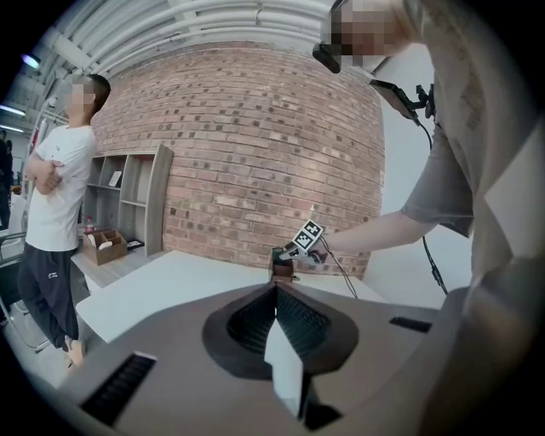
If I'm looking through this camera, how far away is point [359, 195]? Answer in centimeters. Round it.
The camera is 73 centimeters from point [359, 195].
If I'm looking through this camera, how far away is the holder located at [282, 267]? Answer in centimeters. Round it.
The camera is 59 centimeters from the holder located at [282, 267].
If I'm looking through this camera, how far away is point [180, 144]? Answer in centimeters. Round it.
The camera is 61 centimeters from point [180, 144].
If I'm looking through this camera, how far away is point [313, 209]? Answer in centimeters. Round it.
The camera is 72 centimeters from point [313, 209].
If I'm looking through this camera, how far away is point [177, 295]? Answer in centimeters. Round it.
The camera is 36 centimeters from point [177, 295].
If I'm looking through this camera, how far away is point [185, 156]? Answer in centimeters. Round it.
The camera is 62 centimeters from point [185, 156].
